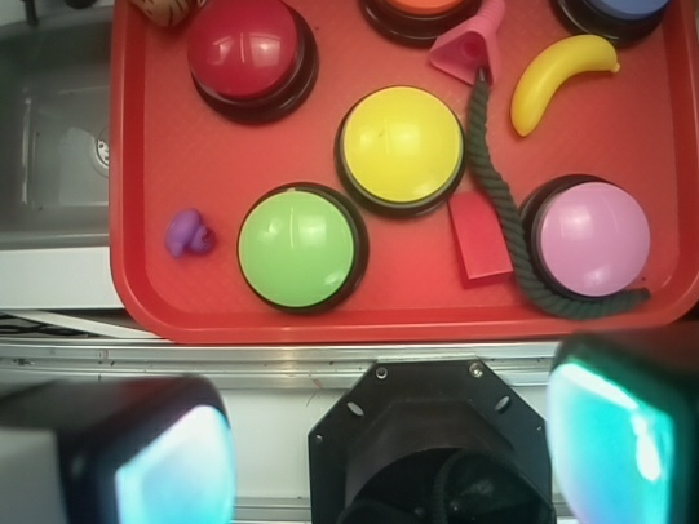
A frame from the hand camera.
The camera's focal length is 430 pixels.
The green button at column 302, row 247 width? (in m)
0.070 meters
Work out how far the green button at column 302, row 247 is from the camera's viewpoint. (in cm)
25.6 centimeters
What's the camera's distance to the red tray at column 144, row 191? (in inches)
11.3 inches
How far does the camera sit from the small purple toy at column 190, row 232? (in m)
0.265 meters
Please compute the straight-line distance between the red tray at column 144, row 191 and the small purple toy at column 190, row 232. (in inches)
2.3 inches
